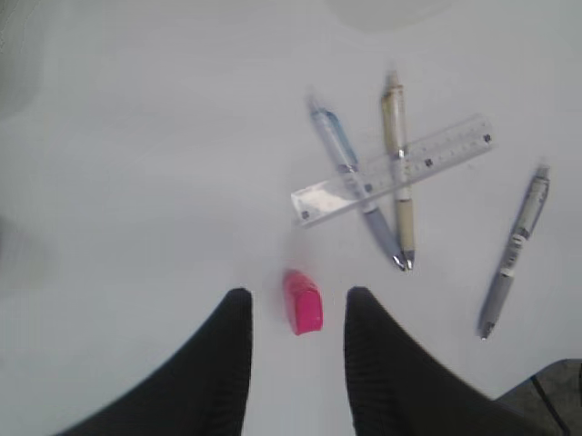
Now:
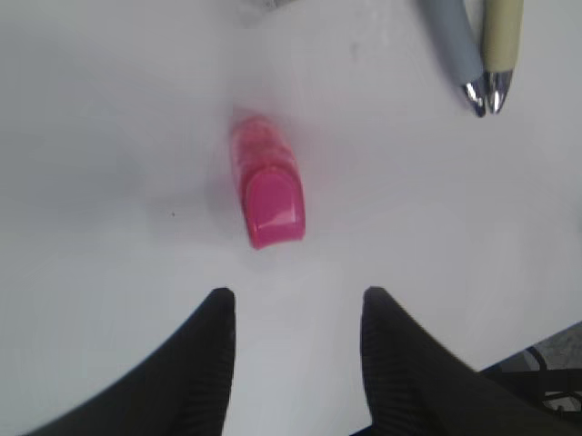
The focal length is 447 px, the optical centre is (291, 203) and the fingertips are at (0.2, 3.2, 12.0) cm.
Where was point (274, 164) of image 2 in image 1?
[309, 289]
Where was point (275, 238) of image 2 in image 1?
[308, 328]
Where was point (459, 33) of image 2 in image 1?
[386, 234]
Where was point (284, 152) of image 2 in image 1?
[312, 285]
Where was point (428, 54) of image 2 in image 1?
[374, 243]
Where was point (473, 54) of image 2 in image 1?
[394, 244]
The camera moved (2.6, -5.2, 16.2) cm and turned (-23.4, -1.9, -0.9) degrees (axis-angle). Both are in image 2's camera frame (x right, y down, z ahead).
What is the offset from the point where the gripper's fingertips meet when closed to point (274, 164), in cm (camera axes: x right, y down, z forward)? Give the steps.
Same point in image 1: (309, 289)
Lens distortion: small
Without the rotation = (309, 289) rotated by (23.4, 1.9, 0.9) degrees = (324, 104)
Shift in y = 104 - 164 = -60 px
Pixels from centre = 104 - 203 = -99 px
Depth = (focal length · move down - pixels from centre · move ahead) / shift = (447 · (-5.2) - (-99) · 16.2) / (-60) = (-2324.4 - (-1603.8)) / (-60) = -720.6 / (-60) = 12.0 cm
Right of the camera = (x - centre x) · depth / focal length = (274 - 291) · 12.0 / 447 = -0.5 cm
Down from the camera = (y - centre y) · depth / focal length = (164 - 203) · 12.0 / 447 = -1.0 cm
Offset = (right, down, depth) - fingertips = (-0.5, -1.0, 12.0) - (0.2, 3.2, 12.0) = (-0.7, -4.2, 0.0) cm
Between the fingers? no
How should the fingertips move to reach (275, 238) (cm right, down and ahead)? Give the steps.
Same point in image 1: (308, 328)
Lens distortion: small
Without the rotation = (308, 328) rotated by (23.4, 1.9, 0.9) degrees = (322, 142)
Shift in y = 142 - 238 = -96 px
Pixels from centre = 142 - 203 = -61 px
Depth = (focal length · move down - pixels from centre · move ahead) / shift = (447 · (-5.2) - (-61) · 16.2) / (-96) = (-2324.4 - (-988.2)) / (-96) = -1336.2 / (-96) = 13.9 cm
Right of the camera = (x - centre x) · depth / focal length = (275 - 291) · 13.9 / 447 = -0.5 cm
Down from the camera = (y - centre y) · depth / focal length = (238 - 203) · 13.9 / 447 = 1.1 cm
Offset = (right, down, depth) - fingertips = (-0.5, 1.1, 13.9) - (0.2, 3.2, 12.0) = (-0.7, -2.1, 1.9) cm
Between the fingers? no
